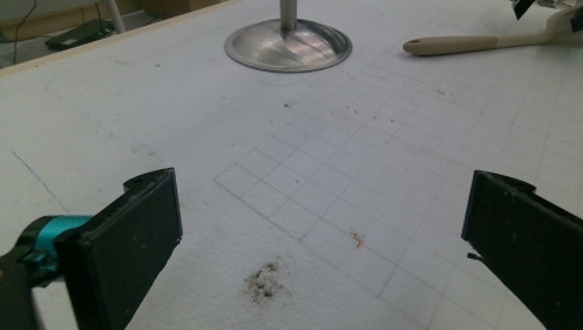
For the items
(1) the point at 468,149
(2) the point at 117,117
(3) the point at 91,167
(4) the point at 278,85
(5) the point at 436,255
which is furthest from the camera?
(4) the point at 278,85

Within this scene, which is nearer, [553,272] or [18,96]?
[553,272]

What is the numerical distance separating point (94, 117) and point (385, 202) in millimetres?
237

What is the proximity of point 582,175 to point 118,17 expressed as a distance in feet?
6.765

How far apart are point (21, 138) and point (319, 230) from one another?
0.234 metres

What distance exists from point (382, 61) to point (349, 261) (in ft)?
0.820

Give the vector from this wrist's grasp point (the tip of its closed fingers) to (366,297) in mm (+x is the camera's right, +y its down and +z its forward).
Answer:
(26, 56, 30)

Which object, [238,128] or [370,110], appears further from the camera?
[370,110]

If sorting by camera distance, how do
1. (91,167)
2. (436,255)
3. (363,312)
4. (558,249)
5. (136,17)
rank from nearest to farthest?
(558,249) < (363,312) < (436,255) < (91,167) < (136,17)

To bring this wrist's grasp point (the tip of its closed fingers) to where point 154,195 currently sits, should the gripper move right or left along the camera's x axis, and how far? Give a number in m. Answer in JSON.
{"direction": "left", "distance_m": 0.045}

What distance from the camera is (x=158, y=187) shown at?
0.081m

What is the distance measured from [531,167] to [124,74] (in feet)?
1.185

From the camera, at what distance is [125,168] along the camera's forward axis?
0.203 m

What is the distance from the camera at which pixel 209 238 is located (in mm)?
165

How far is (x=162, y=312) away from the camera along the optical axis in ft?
0.447

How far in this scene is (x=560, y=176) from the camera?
0.672ft

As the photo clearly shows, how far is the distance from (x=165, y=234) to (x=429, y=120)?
231 millimetres

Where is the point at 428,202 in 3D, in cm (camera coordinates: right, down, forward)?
(8.5, 2.4, 18.6)

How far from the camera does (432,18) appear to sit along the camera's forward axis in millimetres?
440

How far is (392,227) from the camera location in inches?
6.79

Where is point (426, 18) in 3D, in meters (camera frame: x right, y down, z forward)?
(0.200, -0.217, 0.439)

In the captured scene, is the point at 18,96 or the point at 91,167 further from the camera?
the point at 18,96

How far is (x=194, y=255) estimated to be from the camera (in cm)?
15.8

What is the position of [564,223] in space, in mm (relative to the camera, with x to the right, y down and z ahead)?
(58, 12, 63)

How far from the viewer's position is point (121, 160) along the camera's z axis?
209 millimetres

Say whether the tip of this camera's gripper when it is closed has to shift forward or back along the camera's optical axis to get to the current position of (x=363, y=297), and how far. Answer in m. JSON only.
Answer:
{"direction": "forward", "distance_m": 0.030}

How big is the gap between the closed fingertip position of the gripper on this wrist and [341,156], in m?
0.106
